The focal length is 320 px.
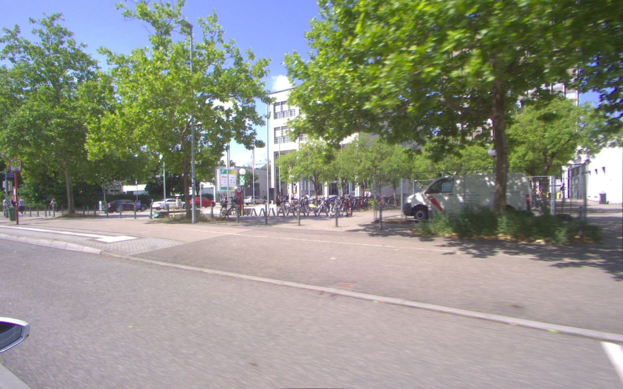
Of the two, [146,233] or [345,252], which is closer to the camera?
[345,252]

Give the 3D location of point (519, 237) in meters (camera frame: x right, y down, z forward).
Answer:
(5.37, 0.92, 8.26)

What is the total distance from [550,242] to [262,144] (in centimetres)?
1464

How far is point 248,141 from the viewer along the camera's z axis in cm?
1752

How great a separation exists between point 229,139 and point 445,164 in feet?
57.7

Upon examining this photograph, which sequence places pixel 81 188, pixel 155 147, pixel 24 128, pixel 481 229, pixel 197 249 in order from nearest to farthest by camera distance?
1. pixel 197 249
2. pixel 481 229
3. pixel 155 147
4. pixel 24 128
5. pixel 81 188

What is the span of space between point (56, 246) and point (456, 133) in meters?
14.9

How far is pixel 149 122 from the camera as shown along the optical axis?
13.3 m

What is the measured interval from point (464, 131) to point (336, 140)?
20.7 ft

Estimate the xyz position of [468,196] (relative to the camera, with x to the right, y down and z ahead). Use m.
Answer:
(6.10, -0.15, 12.41)

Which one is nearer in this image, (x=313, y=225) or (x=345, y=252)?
(x=345, y=252)

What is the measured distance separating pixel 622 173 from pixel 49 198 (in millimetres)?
62010

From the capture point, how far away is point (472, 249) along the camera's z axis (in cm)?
731

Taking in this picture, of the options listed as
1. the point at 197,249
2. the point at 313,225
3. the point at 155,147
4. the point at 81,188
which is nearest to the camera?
the point at 197,249

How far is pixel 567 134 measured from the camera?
16069 millimetres

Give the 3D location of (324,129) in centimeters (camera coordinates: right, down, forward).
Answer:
(40, -224, 1038)

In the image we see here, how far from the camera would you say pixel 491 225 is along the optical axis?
29.0 ft

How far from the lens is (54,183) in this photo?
4454 cm

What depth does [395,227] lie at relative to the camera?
1125 centimetres

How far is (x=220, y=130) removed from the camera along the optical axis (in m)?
16.1

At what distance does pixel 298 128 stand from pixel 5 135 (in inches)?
706

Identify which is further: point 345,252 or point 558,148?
point 558,148

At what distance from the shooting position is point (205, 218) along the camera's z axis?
15.9 meters
